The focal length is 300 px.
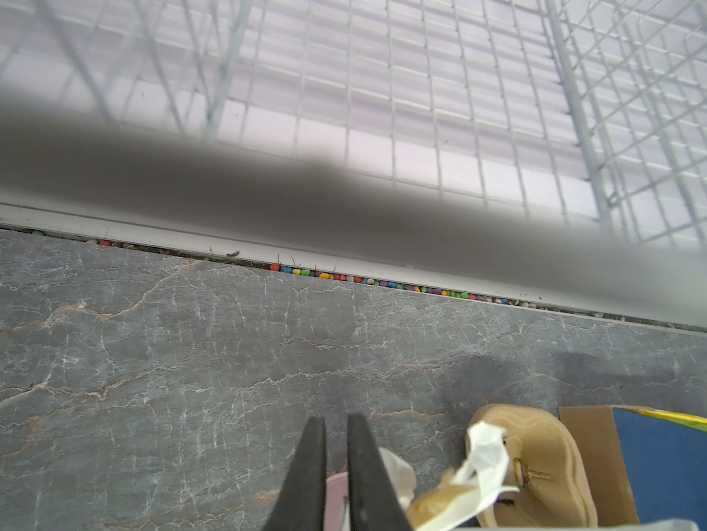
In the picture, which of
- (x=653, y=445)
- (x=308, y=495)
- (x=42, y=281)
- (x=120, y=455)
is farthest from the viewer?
(x=653, y=445)

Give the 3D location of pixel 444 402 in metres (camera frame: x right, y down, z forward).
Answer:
(0.093, 0.133, 0.320)

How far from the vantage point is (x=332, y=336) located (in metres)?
0.316

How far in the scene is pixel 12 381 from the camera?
22.8 cm

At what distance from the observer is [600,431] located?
1.001ft

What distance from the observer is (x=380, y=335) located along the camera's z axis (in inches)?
13.02

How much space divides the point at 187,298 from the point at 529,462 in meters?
0.362

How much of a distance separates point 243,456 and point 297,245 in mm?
201

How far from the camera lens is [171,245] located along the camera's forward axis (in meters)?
0.311

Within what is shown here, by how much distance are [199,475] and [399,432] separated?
0.182 metres

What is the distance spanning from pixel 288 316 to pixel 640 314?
497 millimetres

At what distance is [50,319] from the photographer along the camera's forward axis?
252 mm

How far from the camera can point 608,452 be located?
295 millimetres

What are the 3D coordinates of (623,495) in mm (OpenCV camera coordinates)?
(230, 184, 277)

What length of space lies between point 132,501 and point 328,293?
233 mm

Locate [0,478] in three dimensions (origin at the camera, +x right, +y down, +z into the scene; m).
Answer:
(-0.266, 0.150, 0.206)

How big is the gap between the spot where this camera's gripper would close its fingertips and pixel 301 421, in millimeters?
206

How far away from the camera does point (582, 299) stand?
1.437 feet

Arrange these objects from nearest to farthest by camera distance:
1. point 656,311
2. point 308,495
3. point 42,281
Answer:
1. point 308,495
2. point 42,281
3. point 656,311

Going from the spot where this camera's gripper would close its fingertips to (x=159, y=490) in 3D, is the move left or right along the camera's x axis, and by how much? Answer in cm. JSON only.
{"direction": "left", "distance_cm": 14.8}

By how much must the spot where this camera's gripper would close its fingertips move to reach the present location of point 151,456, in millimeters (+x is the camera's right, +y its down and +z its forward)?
(-160, 98, 142)

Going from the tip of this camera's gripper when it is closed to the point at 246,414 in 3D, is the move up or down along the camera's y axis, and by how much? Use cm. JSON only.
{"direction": "down", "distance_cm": 7.7}

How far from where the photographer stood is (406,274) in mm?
373

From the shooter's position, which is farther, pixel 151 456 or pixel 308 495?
pixel 151 456

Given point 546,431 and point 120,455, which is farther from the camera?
point 546,431

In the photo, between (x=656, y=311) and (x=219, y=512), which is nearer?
(x=219, y=512)

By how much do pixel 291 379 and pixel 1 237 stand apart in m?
0.314
